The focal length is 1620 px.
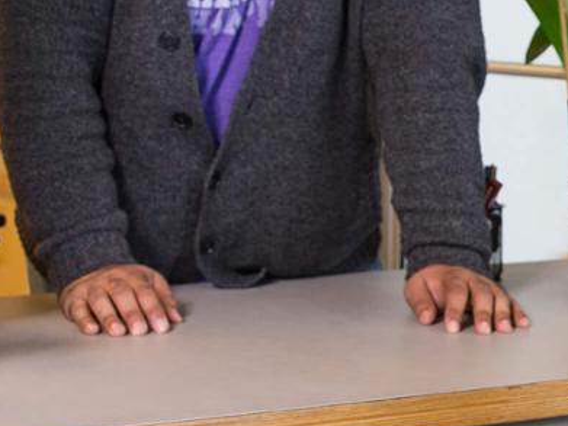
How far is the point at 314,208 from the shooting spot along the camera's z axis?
218 cm

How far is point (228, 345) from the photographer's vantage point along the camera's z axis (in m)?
1.73

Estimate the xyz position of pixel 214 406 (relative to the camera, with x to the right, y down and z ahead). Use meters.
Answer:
(-0.06, 0.17, 1.46)

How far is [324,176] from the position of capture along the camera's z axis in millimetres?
2177

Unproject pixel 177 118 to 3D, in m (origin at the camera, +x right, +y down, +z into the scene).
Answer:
(-0.13, -0.12, 2.11)

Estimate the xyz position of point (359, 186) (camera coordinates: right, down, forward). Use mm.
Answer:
(104, -35, 2239)

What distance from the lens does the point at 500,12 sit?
3.34 metres

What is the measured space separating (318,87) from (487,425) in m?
0.71

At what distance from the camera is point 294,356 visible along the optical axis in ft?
5.48

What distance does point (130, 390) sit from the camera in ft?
5.03

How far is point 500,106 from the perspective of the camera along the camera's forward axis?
3303 millimetres

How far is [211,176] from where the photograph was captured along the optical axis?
212 centimetres

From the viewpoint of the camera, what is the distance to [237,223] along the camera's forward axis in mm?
2130
